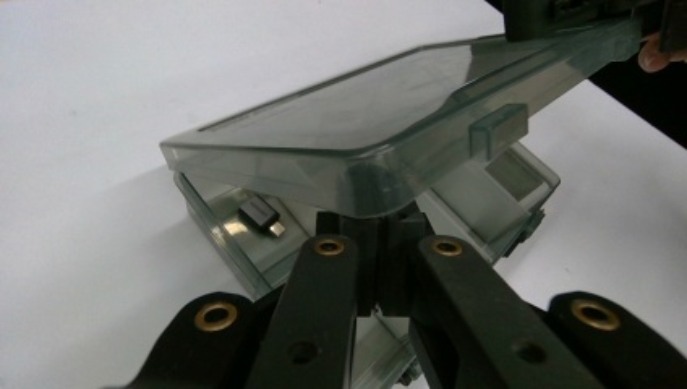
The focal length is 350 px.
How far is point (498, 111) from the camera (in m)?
0.087
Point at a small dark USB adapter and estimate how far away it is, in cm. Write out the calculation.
Location: (258, 214)
Edges: (245, 203), (281, 233)
Size in the image = √((281 - 245)² + (233 - 203)²) = 47 px
Real size ≈ 2.6 cm
Depth = focal length × real size / size in the image = 350 × 2.6 / 47 = 19.4 cm
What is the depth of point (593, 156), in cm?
33.9
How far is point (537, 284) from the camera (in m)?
0.233
